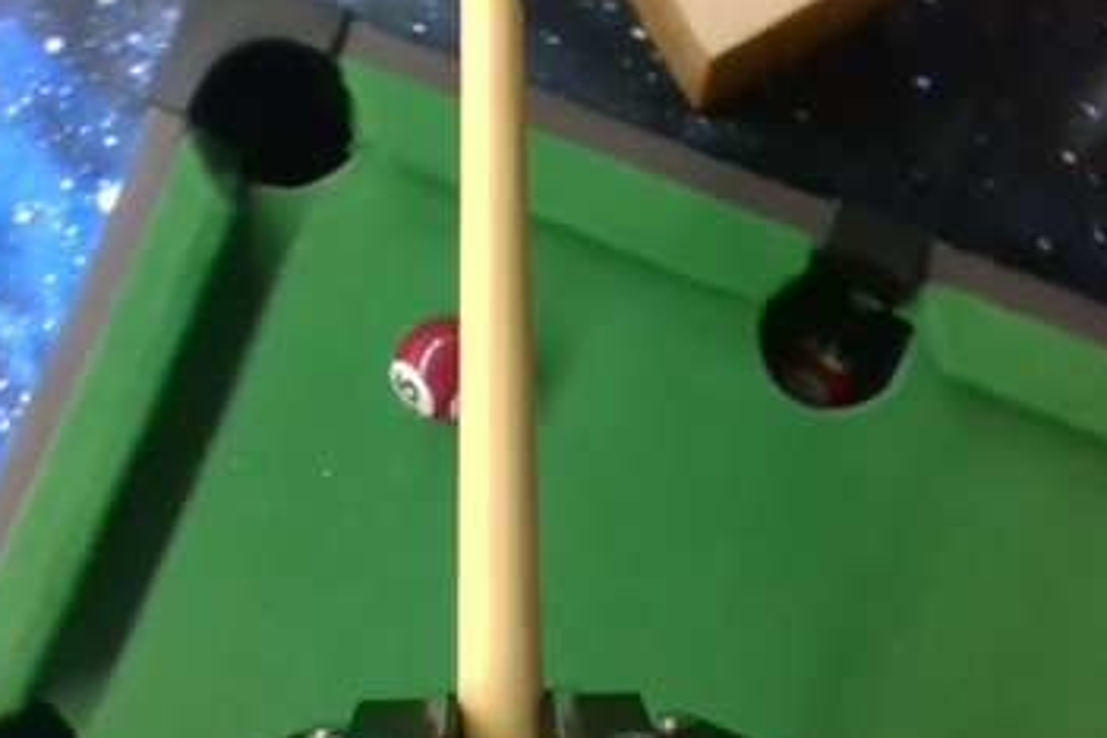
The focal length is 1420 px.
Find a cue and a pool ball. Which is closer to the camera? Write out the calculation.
Cue: pixel (496, 364), depth ~ 18.4 cm
Pool ball: pixel (427, 351), depth ~ 32.2 cm
Comparison: 18.4 < 32.2
Answer: cue
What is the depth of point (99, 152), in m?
0.406
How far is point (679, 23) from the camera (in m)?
0.347
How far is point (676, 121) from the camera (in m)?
0.394
